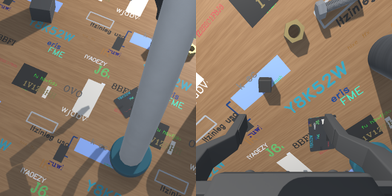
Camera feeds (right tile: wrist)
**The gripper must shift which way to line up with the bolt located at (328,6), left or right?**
right

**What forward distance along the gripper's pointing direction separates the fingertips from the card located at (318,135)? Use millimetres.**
112 millimetres

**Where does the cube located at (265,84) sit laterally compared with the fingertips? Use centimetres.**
left: 3 centimetres

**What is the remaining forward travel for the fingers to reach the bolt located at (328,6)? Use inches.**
4 inches

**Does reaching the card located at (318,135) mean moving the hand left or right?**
right

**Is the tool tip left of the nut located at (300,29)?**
yes

